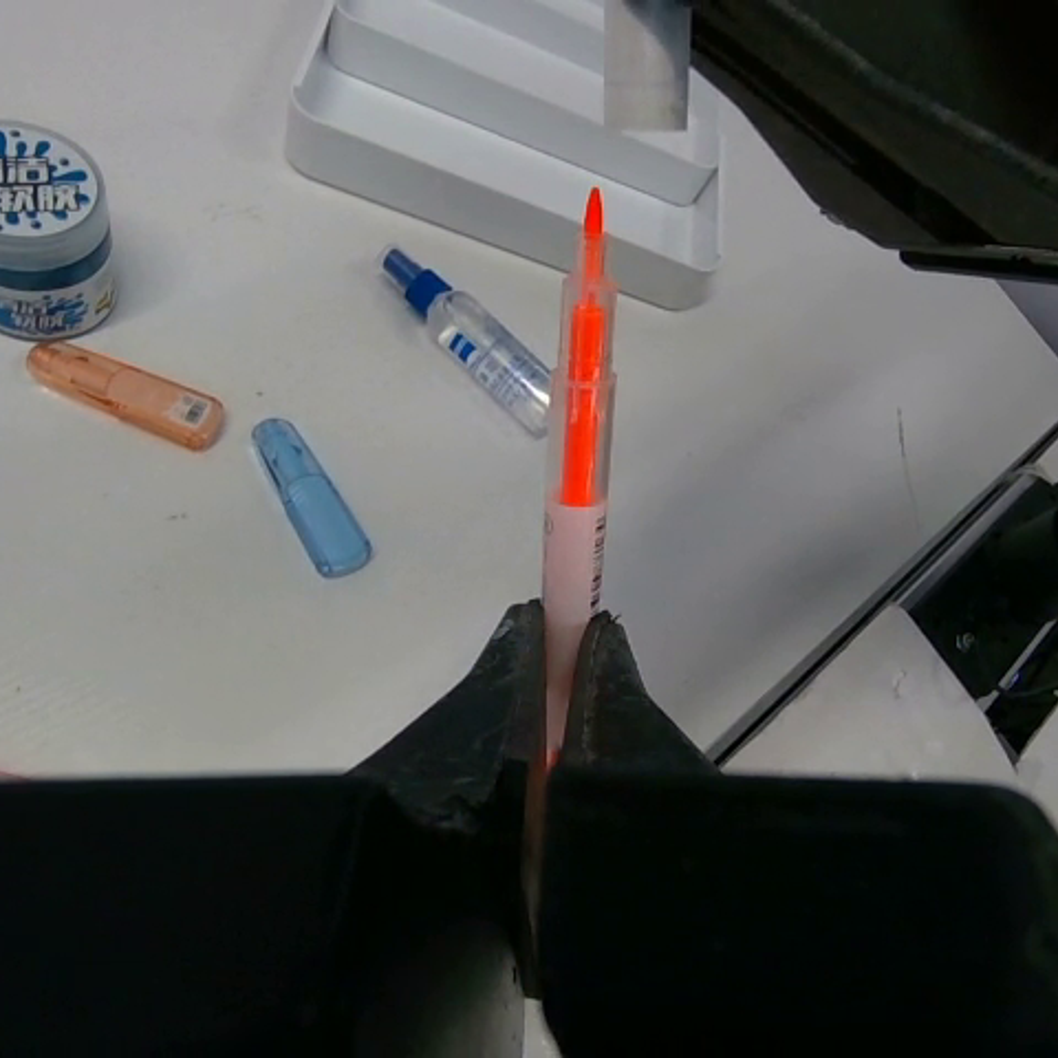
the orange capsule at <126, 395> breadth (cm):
2.6
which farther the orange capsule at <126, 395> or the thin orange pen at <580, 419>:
orange capsule
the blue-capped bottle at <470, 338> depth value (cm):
46.9
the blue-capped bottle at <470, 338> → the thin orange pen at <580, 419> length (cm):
36.4
